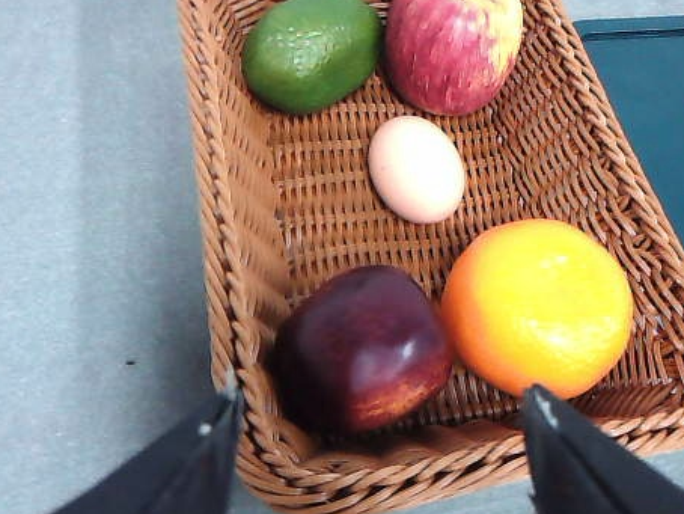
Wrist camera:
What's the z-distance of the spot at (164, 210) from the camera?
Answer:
Approximately 34.9 centimeters
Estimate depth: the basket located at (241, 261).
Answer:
Approximately 26.8 centimeters
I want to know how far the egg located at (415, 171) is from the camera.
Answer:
Approximately 31.7 centimeters
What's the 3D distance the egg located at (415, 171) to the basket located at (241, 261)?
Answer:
Approximately 9.7 centimeters
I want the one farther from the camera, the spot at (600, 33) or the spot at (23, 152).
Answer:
The spot at (600, 33)
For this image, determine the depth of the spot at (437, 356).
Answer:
Approximately 25.3 centimeters
